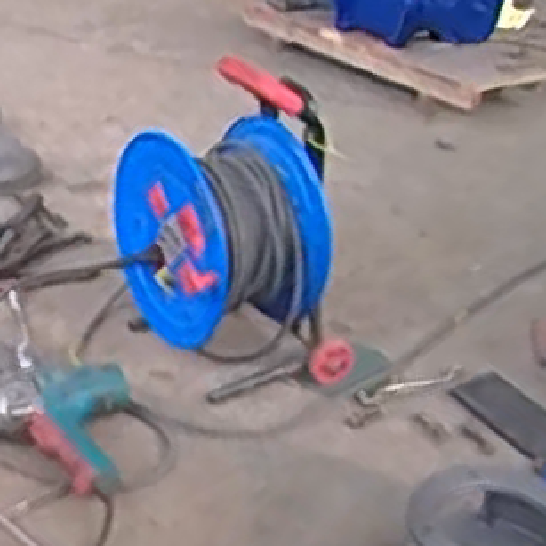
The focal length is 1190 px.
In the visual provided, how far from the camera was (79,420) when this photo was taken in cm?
153.9

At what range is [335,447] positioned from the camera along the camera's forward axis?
160.6cm

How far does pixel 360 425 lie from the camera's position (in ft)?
5.416

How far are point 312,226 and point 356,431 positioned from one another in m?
0.285

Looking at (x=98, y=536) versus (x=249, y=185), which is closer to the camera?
(x=98, y=536)

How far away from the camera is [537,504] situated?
1.343 meters

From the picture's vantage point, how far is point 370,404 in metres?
1.706

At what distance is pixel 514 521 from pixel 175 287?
55.6cm

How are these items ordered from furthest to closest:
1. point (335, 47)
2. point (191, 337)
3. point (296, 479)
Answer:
point (335, 47) → point (191, 337) → point (296, 479)

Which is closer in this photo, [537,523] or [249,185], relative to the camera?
[537,523]

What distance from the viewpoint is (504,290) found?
81.43 inches

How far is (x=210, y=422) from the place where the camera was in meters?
1.635

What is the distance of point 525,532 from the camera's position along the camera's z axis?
1346mm

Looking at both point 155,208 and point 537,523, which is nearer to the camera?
point 537,523

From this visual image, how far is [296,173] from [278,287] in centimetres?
16.9

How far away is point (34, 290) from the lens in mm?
1902

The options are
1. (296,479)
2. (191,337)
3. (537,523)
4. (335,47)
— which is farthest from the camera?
(335,47)

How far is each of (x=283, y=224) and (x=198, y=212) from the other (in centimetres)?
13.3

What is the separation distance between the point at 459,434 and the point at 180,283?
0.443m

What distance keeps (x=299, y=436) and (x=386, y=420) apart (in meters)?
0.137

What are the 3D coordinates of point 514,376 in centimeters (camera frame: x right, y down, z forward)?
(36.7, 15.6, 183.9)

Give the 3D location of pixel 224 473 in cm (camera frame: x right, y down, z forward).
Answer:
(-6.0, 24.9, 149.5)

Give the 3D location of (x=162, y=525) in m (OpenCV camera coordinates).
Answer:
(-0.129, 0.295, 1.411)
